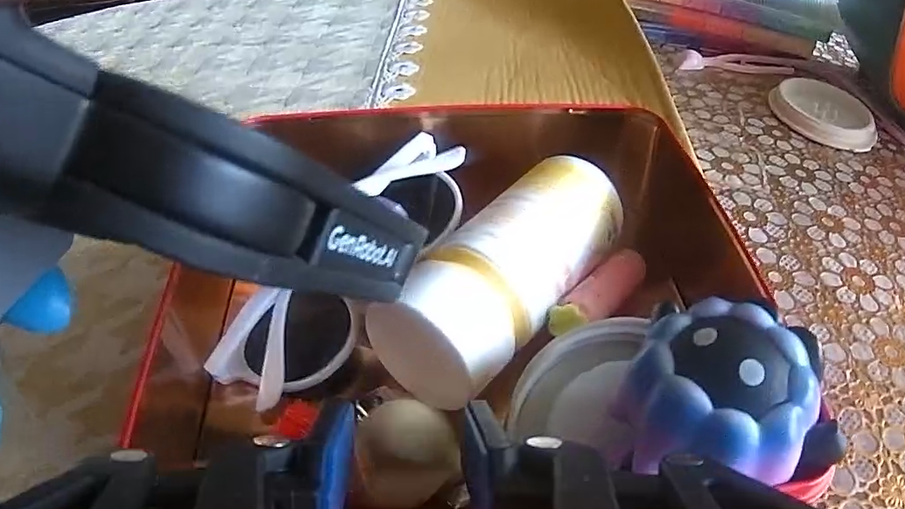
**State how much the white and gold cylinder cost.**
I can't tell what it cost from the photo.

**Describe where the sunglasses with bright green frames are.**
The sunglasses in the box have white frames, not green ones.

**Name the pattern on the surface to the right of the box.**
small flowers

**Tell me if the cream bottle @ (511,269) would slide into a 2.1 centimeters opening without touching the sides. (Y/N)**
N

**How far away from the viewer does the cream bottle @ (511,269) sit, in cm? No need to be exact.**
Approximately 21 centimeters

